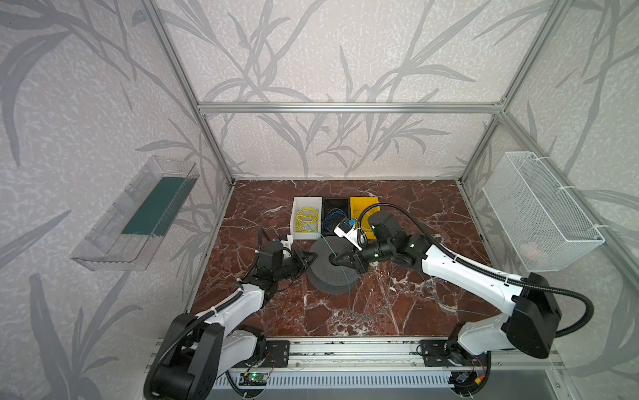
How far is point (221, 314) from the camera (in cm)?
48.7
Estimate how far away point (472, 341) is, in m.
0.60
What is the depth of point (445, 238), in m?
1.02
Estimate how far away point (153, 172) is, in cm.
76.5
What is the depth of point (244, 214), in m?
1.10
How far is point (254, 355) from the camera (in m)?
0.65
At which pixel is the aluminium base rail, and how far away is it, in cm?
(306, 354), 76.4 cm
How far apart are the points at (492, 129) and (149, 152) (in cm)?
126.3
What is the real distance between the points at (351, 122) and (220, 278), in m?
0.81
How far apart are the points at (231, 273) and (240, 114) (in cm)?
63.2
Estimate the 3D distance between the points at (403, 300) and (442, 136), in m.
0.72
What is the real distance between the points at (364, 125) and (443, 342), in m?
0.85
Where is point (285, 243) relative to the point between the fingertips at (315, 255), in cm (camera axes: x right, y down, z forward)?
-9.8, -4.9, -4.1
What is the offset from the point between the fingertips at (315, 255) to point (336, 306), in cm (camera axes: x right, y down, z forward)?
7.5, 17.1, -1.5
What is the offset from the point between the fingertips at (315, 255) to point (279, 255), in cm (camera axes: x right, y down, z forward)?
-8.8, -3.7, -16.7
